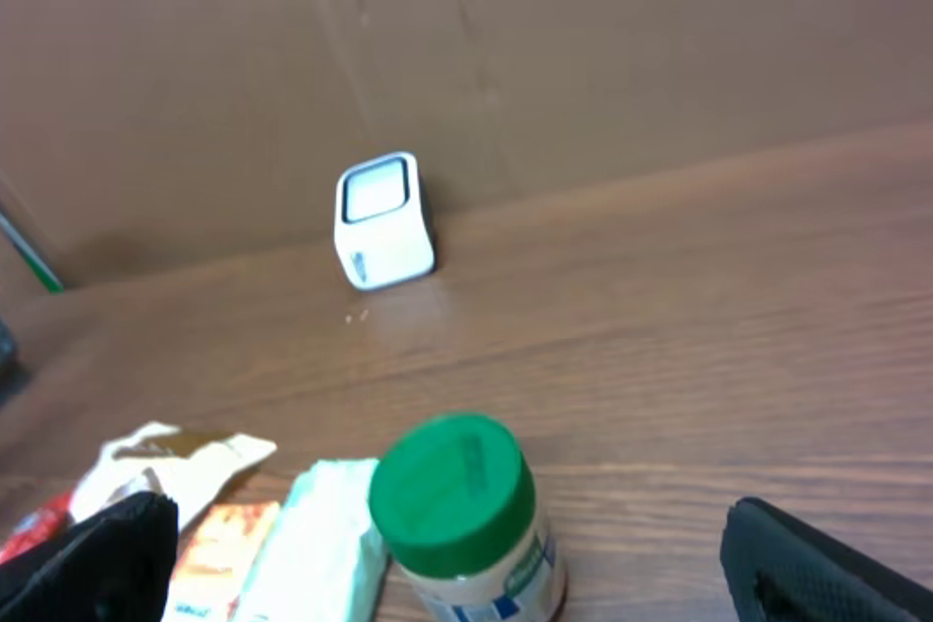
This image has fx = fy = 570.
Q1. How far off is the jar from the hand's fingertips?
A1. ~12.3 centimeters

